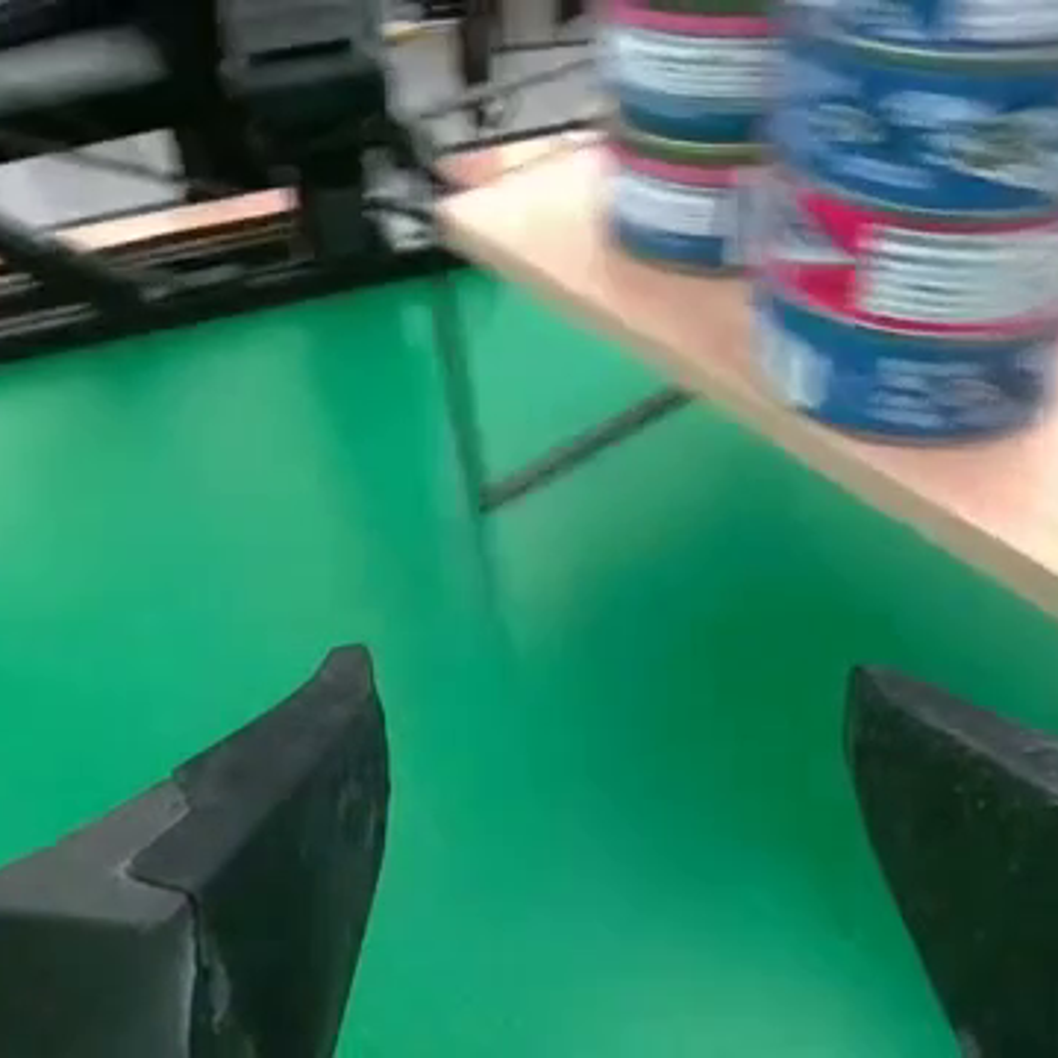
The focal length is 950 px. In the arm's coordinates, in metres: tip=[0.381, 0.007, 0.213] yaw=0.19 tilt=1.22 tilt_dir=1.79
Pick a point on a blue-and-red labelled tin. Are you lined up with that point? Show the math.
Blue-and-red labelled tin: pixel (933, 133)
Spot straight below the gripper: below the picture
Error right in the picture ~ 0.069 m
Error up in the picture ~ 0.119 m
Picture right, in the arm's axes = (cos(yaw), sin(yaw)) = (cos(0.19), sin(0.19)) = (0.982, 0.189)
Picture up, in the arm's axes = (-sin(yaw), cos(yaw)) = (-0.189, 0.982)
Move = error right * picture right + error up * picture up = 0.069 * (0.982, 0.189) + 0.119 * (-0.189, 0.982) = (0.045, 0.130) m
New position = tip + move = (0.381, 0.007) + (0.045, 0.130) = (0.426, 0.137) m
Length of the move = sqrt(0.045**2 + 0.130**2) = 0.138 m
Lined up (within 0.02 m)? 0.138 >= 0.02, so no
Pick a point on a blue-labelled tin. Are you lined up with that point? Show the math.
Blue-labelled tin: pixel (894, 386)
Spot straight below the gripper: below the picture
Error right in the picture ~ 0.071 m
Error up in the picture ~ 0.123 m
Picture right, in the arm's axes = (cos(yaw), sin(yaw)) = (cos(0.19), sin(0.19)) = (0.982, 0.189)
Picture up, in the arm's axes = (-sin(yaw), cos(yaw)) = (-0.189, 0.982)
Move = error right * picture right + error up * picture up = 0.071 * (0.982, 0.189) + 0.123 * (-0.189, 0.982) = (0.046, 0.134) m
New position = tip + move = (0.381, 0.007) + (0.046, 0.134) = (0.427, 0.141) m
Length of the move = sqrt(0.046**2 + 0.134**2) = 0.142 m
Lined up (within 0.02 m)? 0.142 >= 0.02, so no
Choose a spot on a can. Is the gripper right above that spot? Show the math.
Can: pixel (680, 180)
Spot straight below the gripper: below the picture
Error right in the picture ~ 0.031 m
Error up in the picture ~ 0.214 m
Picture right, in the arm's axes = (cos(yaw), sin(yaw)) = (cos(0.19), sin(0.19)) = (0.982, 0.189)
Picture up, in the arm's axes = (-sin(yaw), cos(yaw)) = (-0.189, 0.982)
Move = error right * picture right + error up * picture up = 0.031 * (0.982, 0.189) + 0.214 * (-0.189, 0.982) = (-0.010, 0.216) m
New position = tip + move = (0.381, 0.007) + (-0.010, 0.216) = (0.371, 0.223) m
Length of the move = sqrt((-0.010)**2 + 0.216**2) = 0.216 m
Lined up (within 0.02 m)? 0.216 >= 0.02, so no
